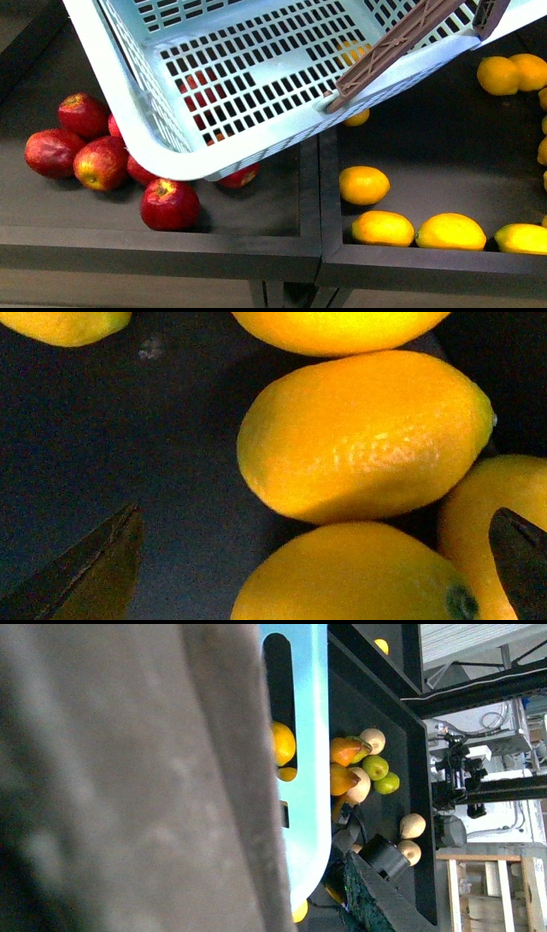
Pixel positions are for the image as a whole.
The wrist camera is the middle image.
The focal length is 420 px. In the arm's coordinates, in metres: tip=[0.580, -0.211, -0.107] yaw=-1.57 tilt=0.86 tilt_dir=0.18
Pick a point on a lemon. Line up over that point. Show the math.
Lemon: at (349, 607)
Where the gripper would land: (322, 526)
Gap right in the picture ≈ 0.008 m
Gap up in the picture ≈ -0.019 m
Picture right, in the arm's axes = (cos(yaw), sin(yaw)) = (cos(-1.57), sin(-1.57)) = (0.001, -1.000)
Picture up, in the arm's axes = (-sin(yaw), cos(yaw)) = (1.000, 0.001)
Move = gap right × picture right + gap up × picture up = 0.008 × (0.001, -1.000) + (-0.019) × (1.000, 0.001) = (-0.019, -0.008) m
New position = tip + move = (0.580, -0.211) + (-0.019, -0.008) = (0.561, -0.219) m
Length of the move = √((-0.019)² + (-0.008)²) = 0.021 m
Lined up before moving (within 0.02 m)? 0.021 ≥ 0.02, so no
